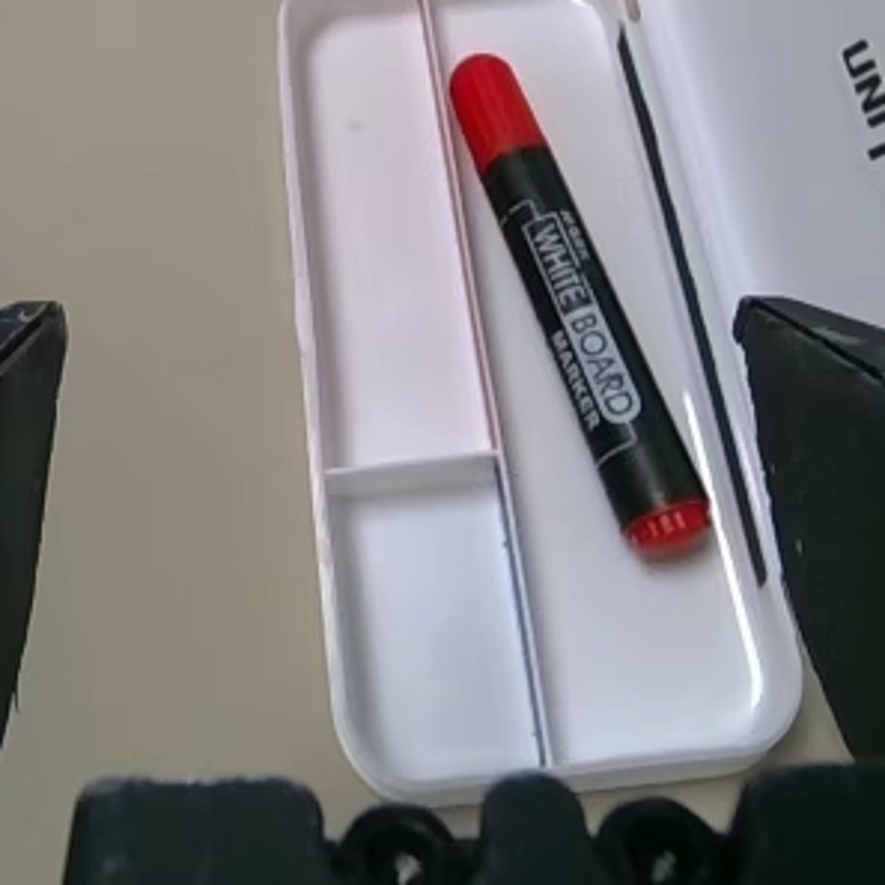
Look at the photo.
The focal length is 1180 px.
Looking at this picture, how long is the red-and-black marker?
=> around 4.9 inches
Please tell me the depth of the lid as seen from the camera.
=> around 8.8 inches
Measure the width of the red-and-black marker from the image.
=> around 0.6 inches
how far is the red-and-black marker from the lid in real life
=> around 2.8 inches
